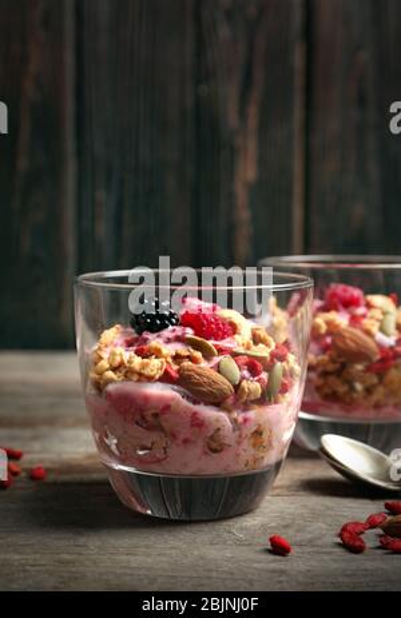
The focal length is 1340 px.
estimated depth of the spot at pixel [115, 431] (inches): 20.2
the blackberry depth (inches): 20.3
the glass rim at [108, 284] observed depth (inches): 20.4
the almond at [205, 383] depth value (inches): 19.5
